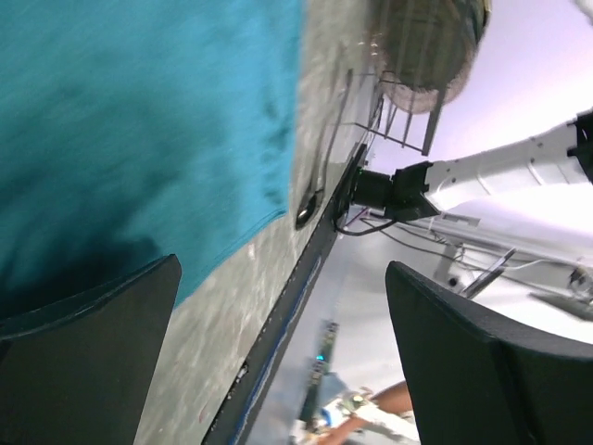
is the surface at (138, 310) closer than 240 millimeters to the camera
yes

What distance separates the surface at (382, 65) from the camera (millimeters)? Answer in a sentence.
The estimated depth of the surface at (382, 65) from the camera is 511 millimeters.

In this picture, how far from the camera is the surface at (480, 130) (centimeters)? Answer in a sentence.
The surface at (480, 130) lies at roughly 78.6 centimeters from the camera.

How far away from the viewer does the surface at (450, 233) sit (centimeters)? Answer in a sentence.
From the lens, the surface at (450, 233) is about 96.3 centimeters away.

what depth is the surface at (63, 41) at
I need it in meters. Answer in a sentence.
The z-distance from the camera to the surface at (63, 41) is 0.093 meters.

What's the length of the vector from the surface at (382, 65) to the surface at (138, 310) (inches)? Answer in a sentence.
The distance separating the surface at (382, 65) and the surface at (138, 310) is roughly 19.8 inches.

